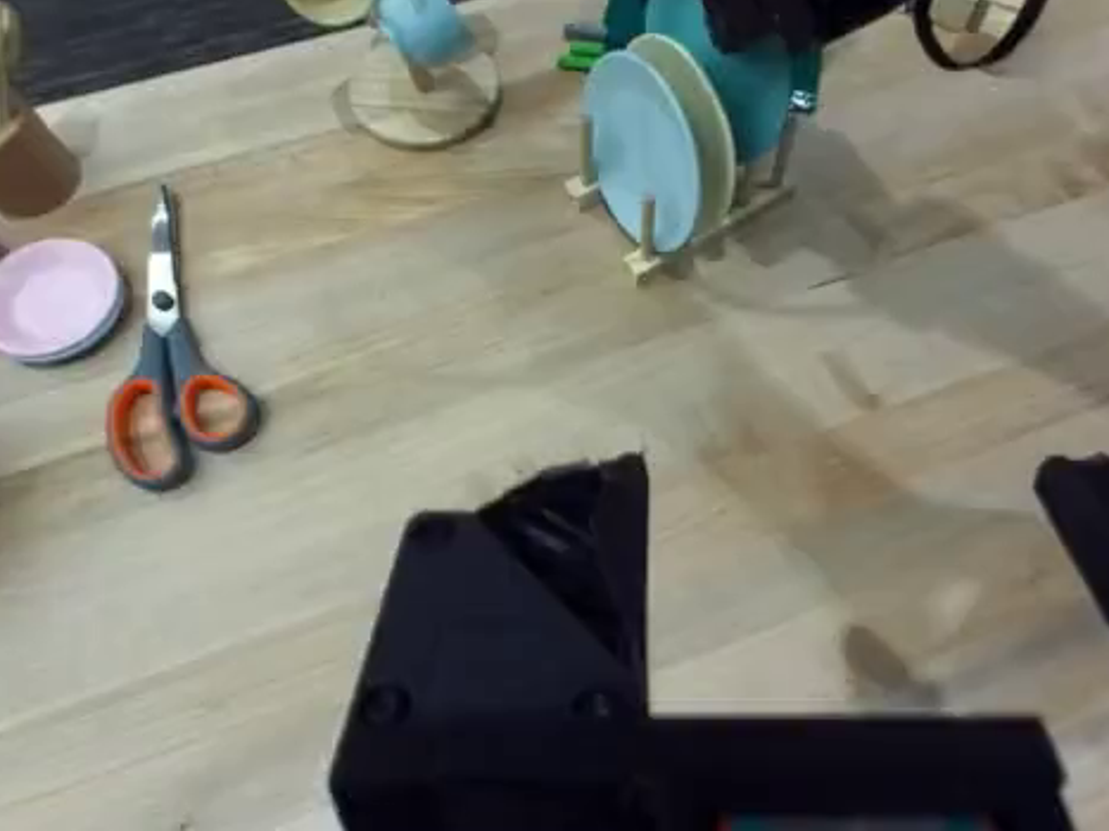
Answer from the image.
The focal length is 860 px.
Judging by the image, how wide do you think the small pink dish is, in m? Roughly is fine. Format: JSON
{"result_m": 0.08}
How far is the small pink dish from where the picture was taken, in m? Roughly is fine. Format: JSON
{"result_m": 0.51}
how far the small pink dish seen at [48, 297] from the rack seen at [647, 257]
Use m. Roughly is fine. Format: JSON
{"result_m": 0.36}
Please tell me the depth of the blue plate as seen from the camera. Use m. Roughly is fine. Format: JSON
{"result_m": 0.47}
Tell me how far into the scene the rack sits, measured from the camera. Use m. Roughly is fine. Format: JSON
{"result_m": 0.52}
